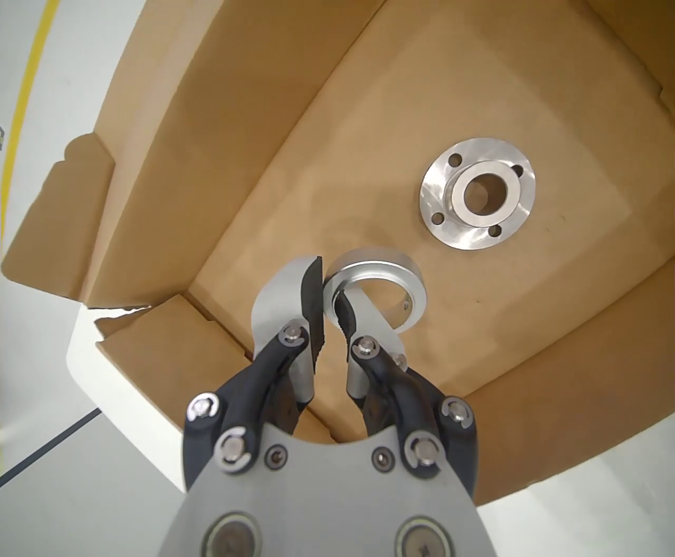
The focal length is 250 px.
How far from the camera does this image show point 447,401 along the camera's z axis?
7.5cm

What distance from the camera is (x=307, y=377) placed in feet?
0.296

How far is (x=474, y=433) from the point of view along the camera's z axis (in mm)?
68

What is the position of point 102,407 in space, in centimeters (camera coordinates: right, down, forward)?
(-29.6, 16.3, 30.9)

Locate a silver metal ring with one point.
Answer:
(377, 266)

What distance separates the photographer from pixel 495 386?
6.10 inches

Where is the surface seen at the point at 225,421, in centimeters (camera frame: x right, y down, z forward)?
(-2.7, 3.6, 6.4)

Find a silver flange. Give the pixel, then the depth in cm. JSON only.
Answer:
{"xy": [477, 201], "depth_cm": 13.3}

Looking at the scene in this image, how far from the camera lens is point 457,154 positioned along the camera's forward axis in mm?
126

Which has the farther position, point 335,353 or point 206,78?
point 335,353

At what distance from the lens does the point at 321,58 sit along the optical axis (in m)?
0.126

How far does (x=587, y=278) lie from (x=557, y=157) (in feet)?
0.217

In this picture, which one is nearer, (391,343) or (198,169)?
(391,343)

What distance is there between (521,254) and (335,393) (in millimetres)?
155

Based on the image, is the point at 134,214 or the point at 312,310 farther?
the point at 134,214

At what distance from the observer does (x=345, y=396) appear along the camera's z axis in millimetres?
194

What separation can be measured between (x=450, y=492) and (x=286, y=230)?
15.2 centimetres

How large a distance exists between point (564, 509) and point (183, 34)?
39.3 cm

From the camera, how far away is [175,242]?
0.163m
